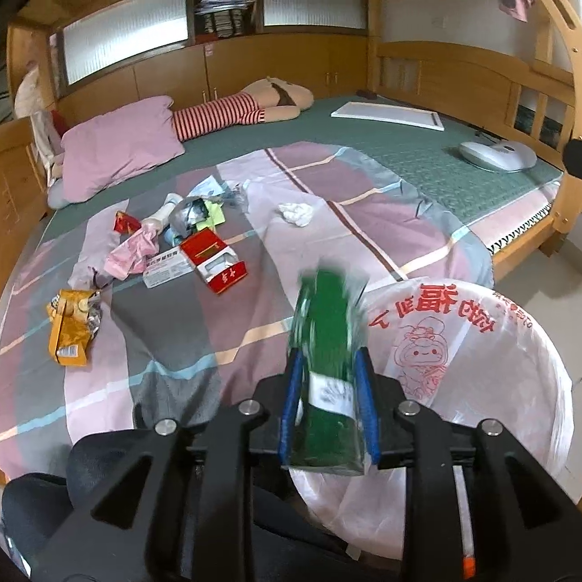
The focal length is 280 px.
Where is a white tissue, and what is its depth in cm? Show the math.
Pixel: (296, 213)
Opposite edges: (279, 214), (313, 215)
Size in pixels = √((313 - 279)² + (215 - 214)²) = 34 px
Actual size ≈ 6.0 cm
Distance = focal length · actual size / size in pixels = 280 · 6.0 / 34 = 49.4 cm
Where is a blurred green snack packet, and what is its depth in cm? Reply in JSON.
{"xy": [332, 358], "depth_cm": 10.7}
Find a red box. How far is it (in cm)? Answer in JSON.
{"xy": [216, 264], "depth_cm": 35.2}
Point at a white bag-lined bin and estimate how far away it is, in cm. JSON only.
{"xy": [495, 358], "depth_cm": 28.3}
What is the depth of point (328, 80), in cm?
138.3
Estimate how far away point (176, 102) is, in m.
1.041
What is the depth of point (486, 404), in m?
0.301
